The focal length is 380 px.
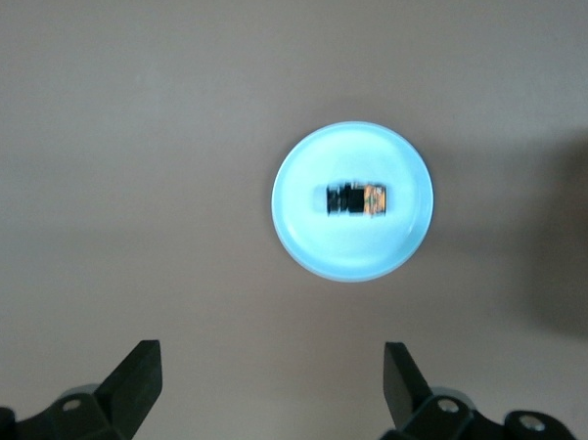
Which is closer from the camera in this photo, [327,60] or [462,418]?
[462,418]

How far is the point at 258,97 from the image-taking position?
17.31 inches

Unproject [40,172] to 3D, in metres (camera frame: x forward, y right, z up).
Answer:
(0.479, -0.322, 0.060)

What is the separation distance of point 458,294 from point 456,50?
0.289 metres

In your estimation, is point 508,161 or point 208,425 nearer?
point 508,161

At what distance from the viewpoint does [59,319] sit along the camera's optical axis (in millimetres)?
524

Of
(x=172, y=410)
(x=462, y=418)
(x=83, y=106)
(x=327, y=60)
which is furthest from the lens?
(x=172, y=410)

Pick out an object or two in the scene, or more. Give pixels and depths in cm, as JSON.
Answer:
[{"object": "switch", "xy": [357, 199], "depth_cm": 42.7}]

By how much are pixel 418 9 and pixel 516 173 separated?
0.216 meters

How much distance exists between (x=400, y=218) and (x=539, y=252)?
17.7 cm

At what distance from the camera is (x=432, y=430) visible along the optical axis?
9.3 cm

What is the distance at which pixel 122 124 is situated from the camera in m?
0.458

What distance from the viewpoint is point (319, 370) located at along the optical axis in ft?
1.680

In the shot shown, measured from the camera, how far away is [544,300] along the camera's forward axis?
46.8 cm

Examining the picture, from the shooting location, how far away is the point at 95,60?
44.4 cm

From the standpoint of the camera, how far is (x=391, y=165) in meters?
0.436

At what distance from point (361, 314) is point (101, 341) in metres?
0.361

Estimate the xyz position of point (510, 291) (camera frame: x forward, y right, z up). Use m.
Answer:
(0.468, 0.270, -0.090)
